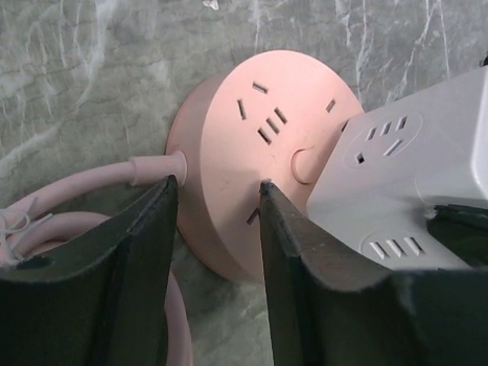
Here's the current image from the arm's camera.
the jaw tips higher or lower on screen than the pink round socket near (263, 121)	lower
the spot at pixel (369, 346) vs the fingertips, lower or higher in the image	lower
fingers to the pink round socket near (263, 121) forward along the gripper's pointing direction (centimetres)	2.7
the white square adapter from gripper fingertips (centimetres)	7.9
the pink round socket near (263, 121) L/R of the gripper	right
